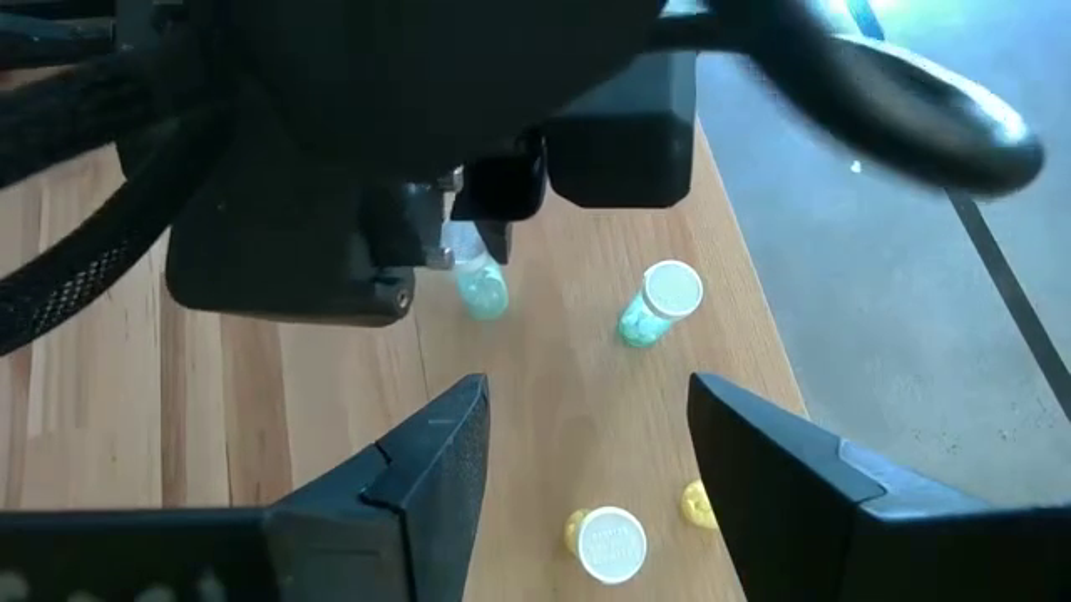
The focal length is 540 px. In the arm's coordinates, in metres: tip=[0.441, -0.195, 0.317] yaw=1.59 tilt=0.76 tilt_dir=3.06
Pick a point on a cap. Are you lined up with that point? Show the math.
Cap: pixel (611, 537)
Where the gripper would land if lowered vertically: (536, 471)
Offset right in the image ≈ 0.024 m
Offset up in the image ≈ -0.029 m
Image right, in the arm's axes = (cos(yaw), sin(yaw)) = (cos(1.59), sin(1.59)) = (-0.019, 1.000)
Image up, in the arm's axes = (-sin(yaw), cos(yaw)) = (-1.000, -0.019)
Move = offset right × image right + offset up × image up = 0.024 × (-0.019, 1.000) + (-0.029) × (-1.000, -0.019) = (0.029, 0.025) m
Target = tip + move = (0.441, -0.195) + (0.029, 0.025) = (0.470, -0.170) m
Length of the move = √(0.029² + 0.025²) = 0.038 m
Lined up (within 0.02 m)? 0.038 ≥ 0.02, so no
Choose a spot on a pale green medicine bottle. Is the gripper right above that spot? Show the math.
Pale green medicine bottle: pixel (666, 300)
Where the gripper would land if lowered vertically: (536, 471)
Offset right in the image ≈ 0.052 m
Offset up in the image ≈ 0.067 m
Image right, in the arm's axes = (cos(yaw), sin(yaw)) = (cos(1.59), sin(1.59)) = (-0.019, 1.000)
Image up, in the arm's axes = (-sin(yaw), cos(yaw)) = (-1.000, -0.019)
Move = offset right × image right + offset up × image up = 0.052 × (-0.019, 1.000) + 0.067 × (-1.000, -0.019) = (-0.068, 0.051) m
Target = tip + move = (0.441, -0.195) + (-0.068, 0.051) = (0.373, -0.144) m
Length of the move = √((-0.068)² + 0.051²) = 0.085 m
Lined up (within 0.02 m)? 0.085 ≥ 0.02, so no
